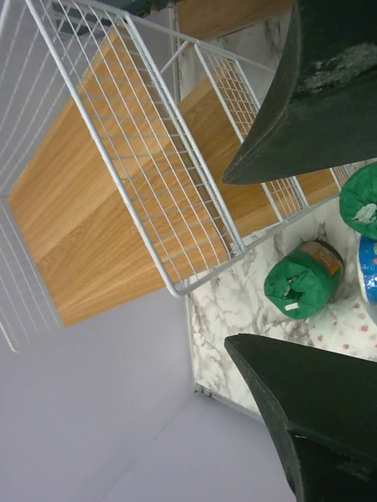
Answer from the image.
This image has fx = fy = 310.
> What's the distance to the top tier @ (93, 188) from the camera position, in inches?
11
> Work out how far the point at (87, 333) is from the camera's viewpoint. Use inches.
24
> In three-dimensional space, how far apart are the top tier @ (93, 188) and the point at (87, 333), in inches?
16
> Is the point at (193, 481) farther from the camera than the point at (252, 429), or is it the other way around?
point at (252, 429)
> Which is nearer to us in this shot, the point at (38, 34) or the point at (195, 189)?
point at (195, 189)
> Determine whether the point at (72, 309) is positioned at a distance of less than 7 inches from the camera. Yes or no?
no
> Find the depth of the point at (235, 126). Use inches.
11
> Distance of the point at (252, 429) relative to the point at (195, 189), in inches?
34
